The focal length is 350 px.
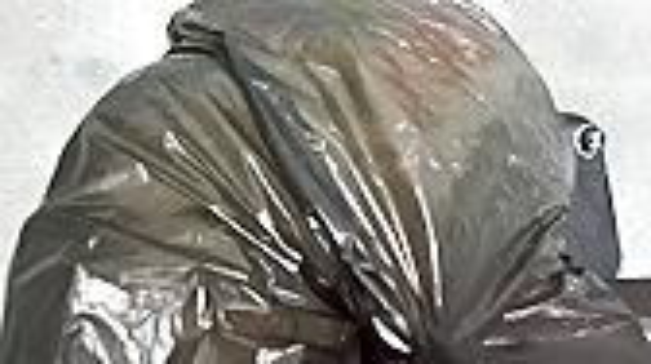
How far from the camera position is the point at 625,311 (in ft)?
0.449

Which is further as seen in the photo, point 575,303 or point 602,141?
point 602,141

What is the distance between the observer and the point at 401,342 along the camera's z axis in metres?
0.107

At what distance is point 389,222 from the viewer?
11.4cm

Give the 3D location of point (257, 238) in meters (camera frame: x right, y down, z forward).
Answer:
(-0.023, 0.019, 0.121)

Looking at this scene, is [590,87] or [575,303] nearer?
[575,303]

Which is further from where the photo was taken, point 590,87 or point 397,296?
point 590,87

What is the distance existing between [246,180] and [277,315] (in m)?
0.048

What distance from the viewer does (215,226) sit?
12.2cm

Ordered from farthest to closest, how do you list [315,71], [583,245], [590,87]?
[590,87] > [583,245] > [315,71]

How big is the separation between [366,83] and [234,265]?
8.0 centimetres

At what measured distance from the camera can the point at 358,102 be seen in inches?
5.02

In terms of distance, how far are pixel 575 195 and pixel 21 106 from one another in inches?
37.38

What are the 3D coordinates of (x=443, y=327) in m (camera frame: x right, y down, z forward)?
(0.037, 0.046, 0.111)

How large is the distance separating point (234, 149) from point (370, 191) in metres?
0.052

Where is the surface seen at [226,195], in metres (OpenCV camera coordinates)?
(-0.035, 0.005, 0.125)

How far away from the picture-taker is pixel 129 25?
2.154 feet

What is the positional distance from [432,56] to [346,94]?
0.047 metres

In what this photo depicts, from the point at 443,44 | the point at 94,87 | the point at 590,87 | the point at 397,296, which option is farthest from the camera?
the point at 590,87

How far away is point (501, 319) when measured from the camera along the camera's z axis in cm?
12.6

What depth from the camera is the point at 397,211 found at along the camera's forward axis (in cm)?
11.5

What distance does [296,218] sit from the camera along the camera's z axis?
0.122 m

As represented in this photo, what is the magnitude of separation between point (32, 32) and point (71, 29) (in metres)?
0.060
